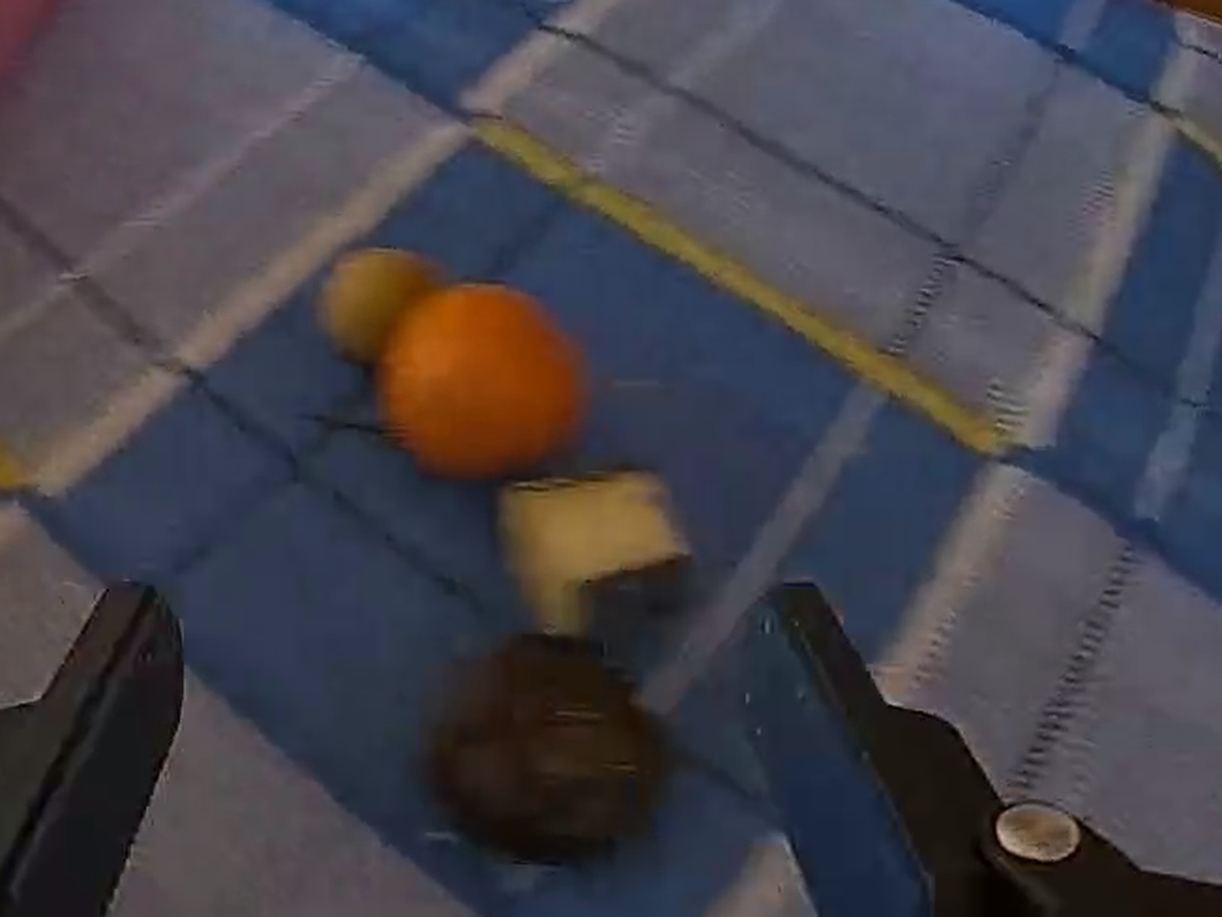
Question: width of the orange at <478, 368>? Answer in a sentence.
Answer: A grasp on the orange at <478, 368> requires a jaw opening of about 4.2 centimeters.

